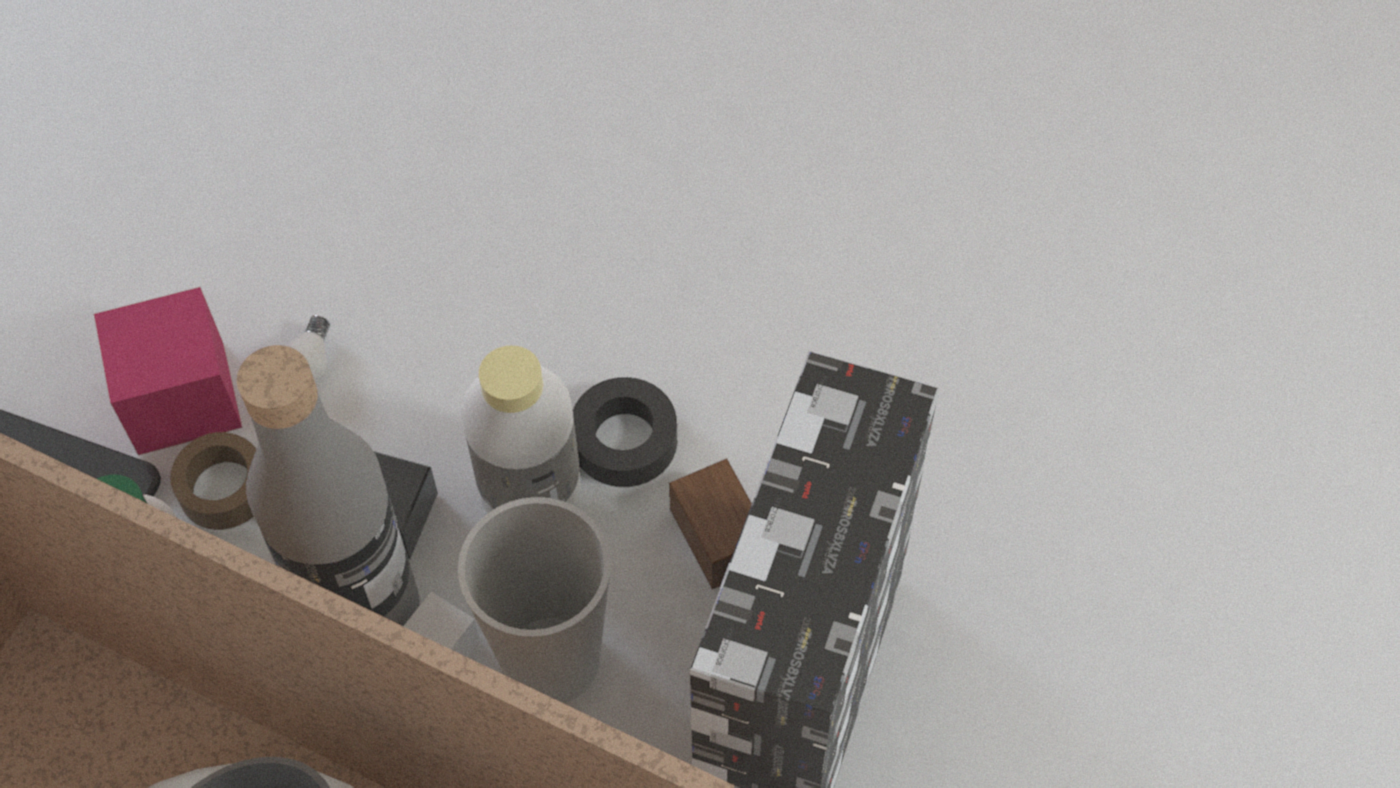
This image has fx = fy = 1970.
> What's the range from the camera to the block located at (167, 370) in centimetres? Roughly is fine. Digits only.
101
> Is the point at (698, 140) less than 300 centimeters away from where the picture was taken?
yes
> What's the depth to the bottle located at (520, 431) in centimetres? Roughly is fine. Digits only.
95
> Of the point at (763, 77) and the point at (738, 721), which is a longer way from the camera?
point at (763, 77)
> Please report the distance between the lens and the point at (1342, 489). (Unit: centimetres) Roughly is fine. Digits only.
103
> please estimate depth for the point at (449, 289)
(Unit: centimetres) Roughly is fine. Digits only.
110
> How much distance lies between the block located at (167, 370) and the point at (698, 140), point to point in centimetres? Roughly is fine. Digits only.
34
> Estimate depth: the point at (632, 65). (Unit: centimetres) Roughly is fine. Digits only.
118
